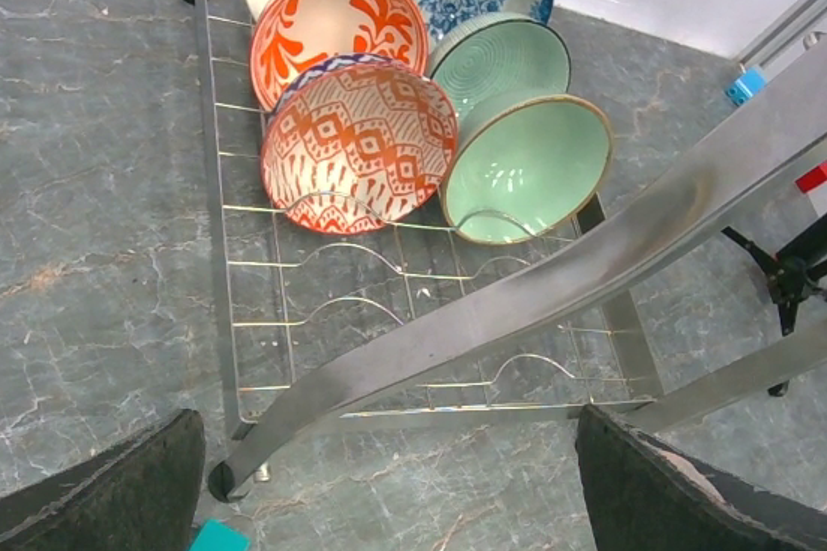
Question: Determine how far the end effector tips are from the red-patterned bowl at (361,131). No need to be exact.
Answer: The fingertips are 296 millimeters from the red-patterned bowl at (361,131).

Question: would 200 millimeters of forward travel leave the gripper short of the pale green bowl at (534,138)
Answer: yes

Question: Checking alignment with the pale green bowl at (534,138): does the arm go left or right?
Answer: Easy: right.

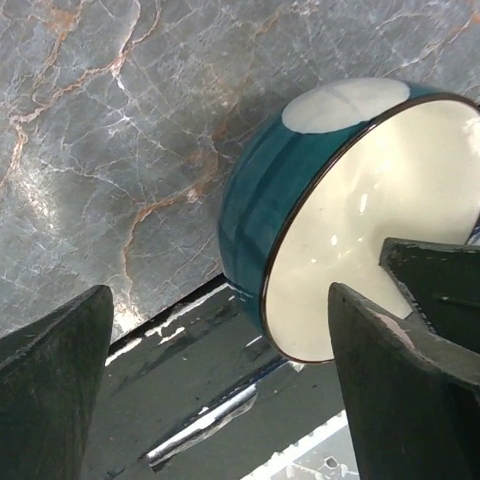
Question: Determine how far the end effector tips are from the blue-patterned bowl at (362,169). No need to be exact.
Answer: The fingertips are 85 millimeters from the blue-patterned bowl.

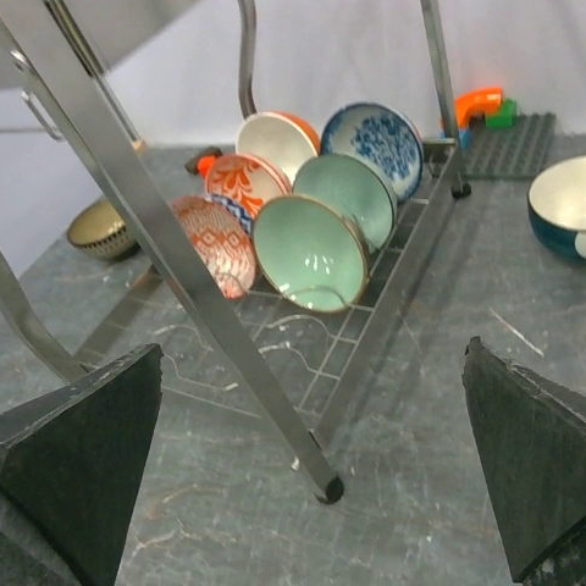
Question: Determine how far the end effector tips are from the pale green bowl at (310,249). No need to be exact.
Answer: The fingertips are 365 millimeters from the pale green bowl at (310,249).

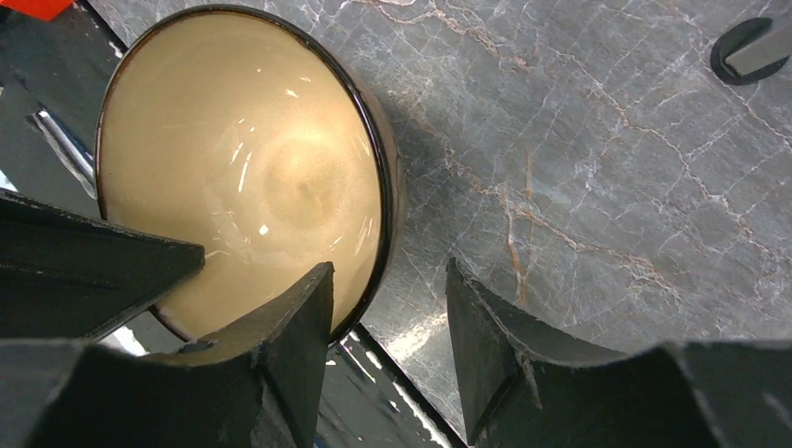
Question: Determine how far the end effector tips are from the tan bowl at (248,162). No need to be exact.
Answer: The fingertips are 90 millimeters from the tan bowl.

